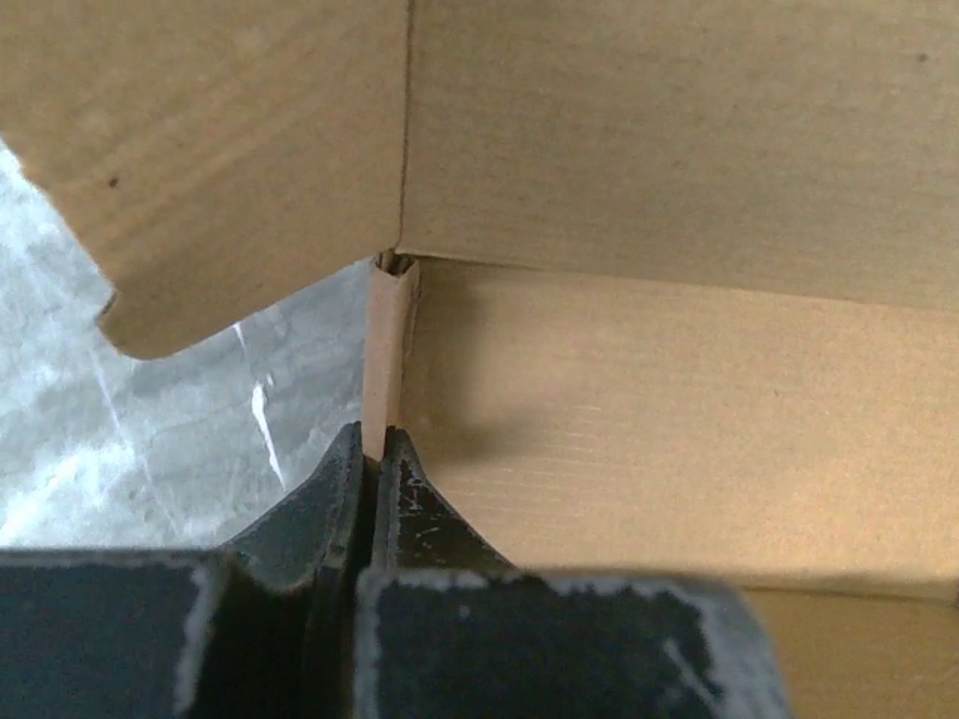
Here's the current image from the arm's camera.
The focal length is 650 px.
- required lateral move for the box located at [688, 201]: Right
- fingertip plane to the box: 2 centimeters
